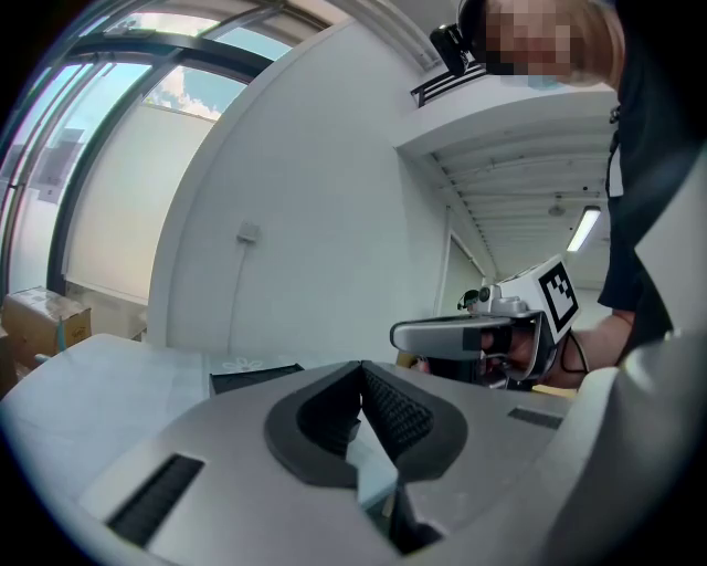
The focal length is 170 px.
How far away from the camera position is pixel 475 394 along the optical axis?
0.180 feet

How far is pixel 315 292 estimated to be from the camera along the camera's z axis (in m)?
0.912

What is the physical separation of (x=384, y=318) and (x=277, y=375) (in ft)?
3.343

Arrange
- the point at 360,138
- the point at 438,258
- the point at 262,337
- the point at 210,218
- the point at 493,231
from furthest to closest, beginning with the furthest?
the point at 493,231 > the point at 438,258 > the point at 360,138 > the point at 262,337 > the point at 210,218

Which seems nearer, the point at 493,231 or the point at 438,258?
the point at 438,258

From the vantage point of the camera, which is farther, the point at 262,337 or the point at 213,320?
the point at 262,337

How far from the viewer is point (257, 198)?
68.4 centimetres

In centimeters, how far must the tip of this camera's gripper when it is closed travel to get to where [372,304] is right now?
110.9

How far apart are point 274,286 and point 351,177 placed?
84.8 cm

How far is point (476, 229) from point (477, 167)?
1.289 m

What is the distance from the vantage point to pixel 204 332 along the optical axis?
1.872ft

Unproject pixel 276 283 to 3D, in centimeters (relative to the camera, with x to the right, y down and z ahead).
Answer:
(-38.7, 1.6, 77.8)

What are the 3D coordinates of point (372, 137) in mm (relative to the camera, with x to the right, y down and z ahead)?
(143, -1162, 1110)

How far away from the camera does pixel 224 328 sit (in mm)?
627

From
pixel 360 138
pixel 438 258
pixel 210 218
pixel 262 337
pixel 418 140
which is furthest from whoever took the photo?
pixel 438 258

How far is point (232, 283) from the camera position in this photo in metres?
0.648

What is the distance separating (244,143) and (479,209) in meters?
2.861

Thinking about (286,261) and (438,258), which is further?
(438,258)

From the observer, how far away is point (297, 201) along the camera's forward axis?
0.809 metres

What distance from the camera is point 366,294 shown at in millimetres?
1155

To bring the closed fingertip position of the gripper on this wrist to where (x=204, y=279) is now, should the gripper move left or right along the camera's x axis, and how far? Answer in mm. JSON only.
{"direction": "left", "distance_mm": 649}

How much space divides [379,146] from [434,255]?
1.268 metres

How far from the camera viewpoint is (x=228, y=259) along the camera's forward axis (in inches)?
24.78

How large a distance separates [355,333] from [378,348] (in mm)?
314

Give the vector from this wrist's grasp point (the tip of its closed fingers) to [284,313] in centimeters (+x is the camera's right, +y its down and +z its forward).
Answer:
(-37.0, 11.7, 69.8)

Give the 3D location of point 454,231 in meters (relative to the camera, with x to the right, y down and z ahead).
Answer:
(1.431, -0.703, 2.148)

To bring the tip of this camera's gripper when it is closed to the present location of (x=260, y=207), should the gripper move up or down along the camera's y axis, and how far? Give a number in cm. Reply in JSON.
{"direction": "up", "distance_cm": 40.3}
